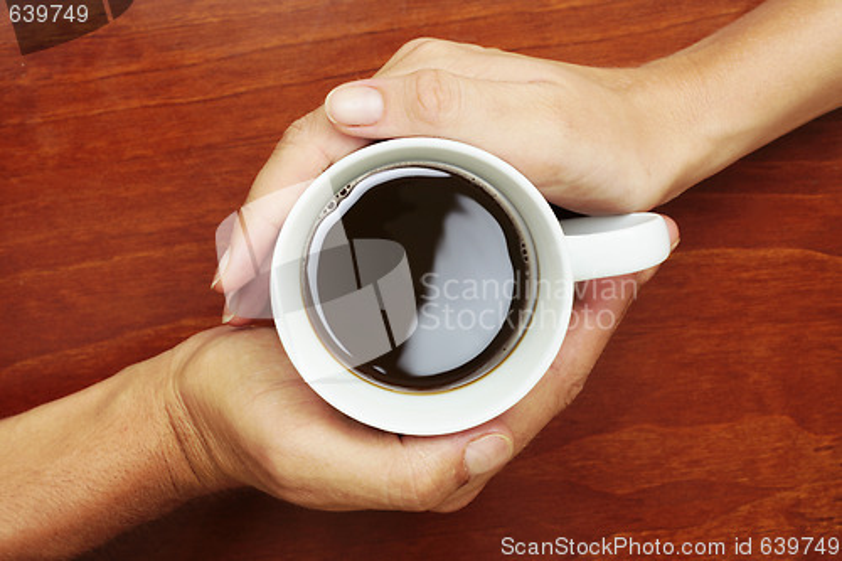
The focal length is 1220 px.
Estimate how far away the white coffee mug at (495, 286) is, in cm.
38.8
